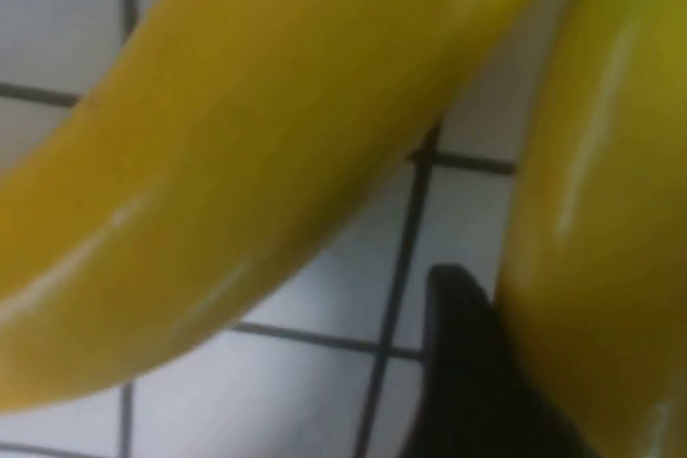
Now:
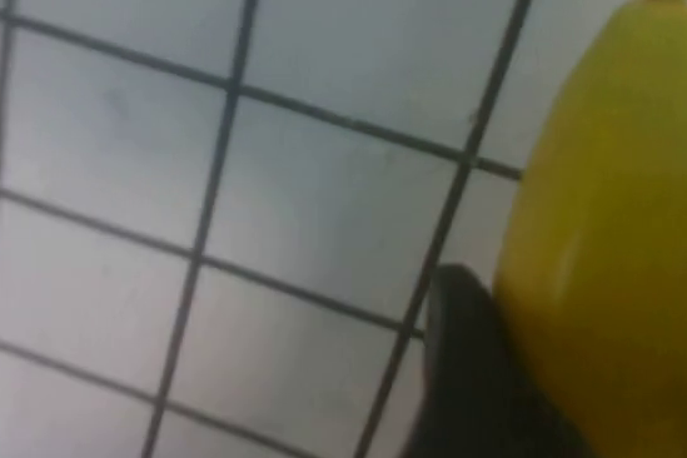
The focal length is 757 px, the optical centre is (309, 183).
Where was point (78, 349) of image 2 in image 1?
out of view
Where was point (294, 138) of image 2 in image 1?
out of view
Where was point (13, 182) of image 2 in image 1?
out of view
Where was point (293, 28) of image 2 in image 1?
out of view
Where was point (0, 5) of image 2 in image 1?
out of view
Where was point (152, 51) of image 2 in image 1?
out of view
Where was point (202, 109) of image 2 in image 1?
out of view
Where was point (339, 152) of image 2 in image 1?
out of view
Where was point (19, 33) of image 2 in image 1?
out of view
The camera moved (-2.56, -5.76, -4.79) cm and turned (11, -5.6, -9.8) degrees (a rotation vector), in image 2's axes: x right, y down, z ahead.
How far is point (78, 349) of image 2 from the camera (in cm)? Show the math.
In image 1: out of view, so can't triangulate
Depth ≈ 19.4 cm
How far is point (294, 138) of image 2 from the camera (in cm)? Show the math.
In image 1: out of view, so can't triangulate
Depth ≈ 16.7 cm
